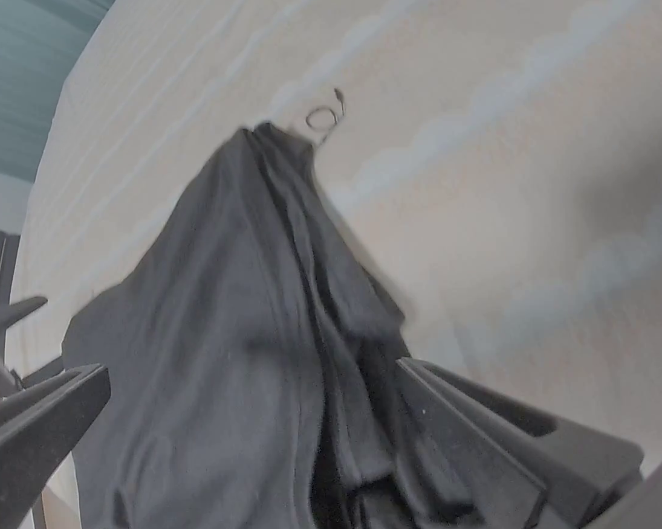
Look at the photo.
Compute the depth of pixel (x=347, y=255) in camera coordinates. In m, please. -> 0.129 m
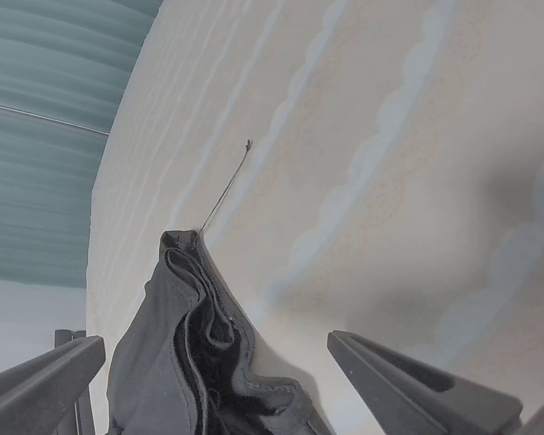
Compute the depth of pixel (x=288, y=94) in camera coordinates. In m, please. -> 0.167 m
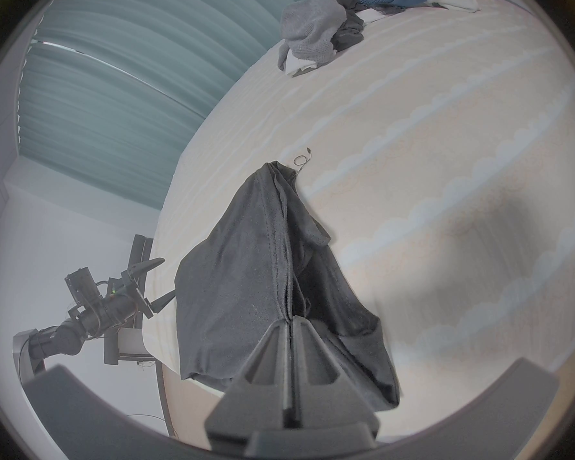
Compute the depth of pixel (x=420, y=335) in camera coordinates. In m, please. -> 0.074 m
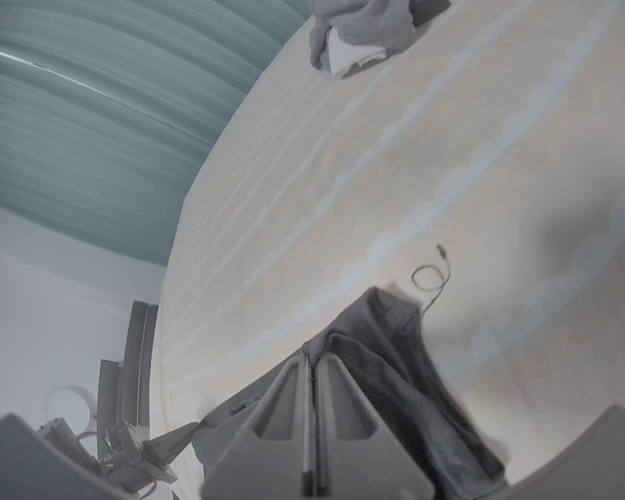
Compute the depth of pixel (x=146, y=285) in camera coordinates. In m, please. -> 1.997 m
